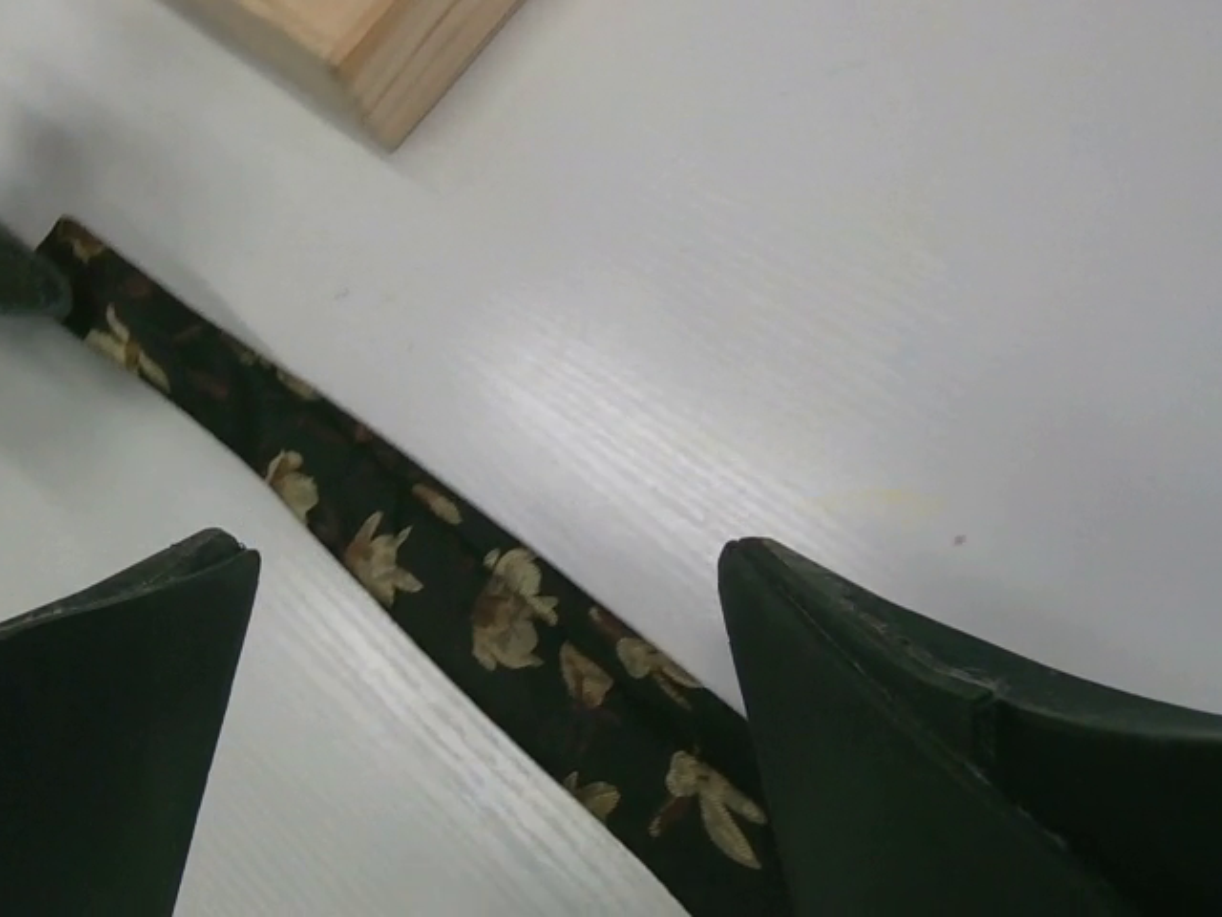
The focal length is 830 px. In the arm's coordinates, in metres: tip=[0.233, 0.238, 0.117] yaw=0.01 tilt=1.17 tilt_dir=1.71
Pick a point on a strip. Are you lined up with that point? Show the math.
Strip: pixel (619, 725)
Going straight down, the gripper lands at: (588, 608)
Gap right in the image ≈ 0.009 m
Gap up in the image ≈ -0.033 m
Image right, in the arm's axes = (cos(yaw), sin(yaw)) = (cos(0.01), sin(0.01)) = (1.000, 0.010)
Image up, in the arm's axes = (-sin(yaw), cos(yaw)) = (-0.010, 1.000)
Move = gap right × image right + gap up × image up = 0.009 × (1.000, 0.010) + (-0.033) × (-0.010, 1.000) = (0.009, -0.033) m
New position = tip + move = (0.233, 0.238) + (0.009, -0.033) = (0.242, 0.205) m
Distance to move = √(0.009² + (-0.033)²) = 0.034 m
Lined up (within 0.02 m)? 0.034 ≥ 0.02, so no
